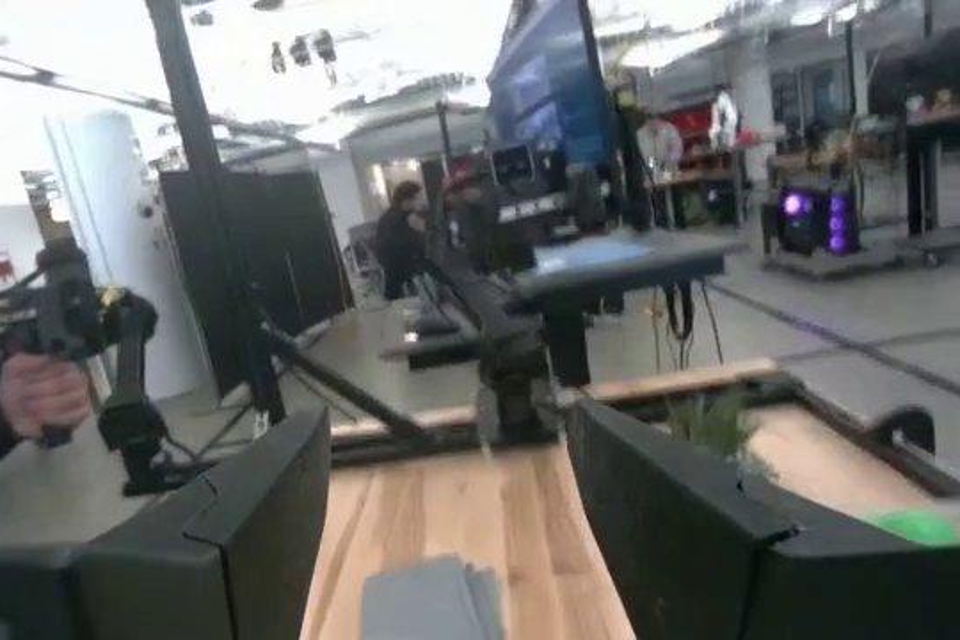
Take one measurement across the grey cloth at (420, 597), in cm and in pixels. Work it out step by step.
Real size ≈ 12.6 cm
Edges: (363, 597), (498, 597)
Size in the image = 498 − 363 = 135 px
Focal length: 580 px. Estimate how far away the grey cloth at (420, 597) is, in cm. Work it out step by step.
Distance = focal length × real size / size in the image = 580 × 12.6 / 135 = 54.1 cm
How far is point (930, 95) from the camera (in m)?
3.770
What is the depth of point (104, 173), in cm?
415.7
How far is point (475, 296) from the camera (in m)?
0.862
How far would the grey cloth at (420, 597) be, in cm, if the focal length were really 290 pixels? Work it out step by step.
Distance = focal length × real size / size in the image = 290 × 12.6 / 135 = 27.1 cm
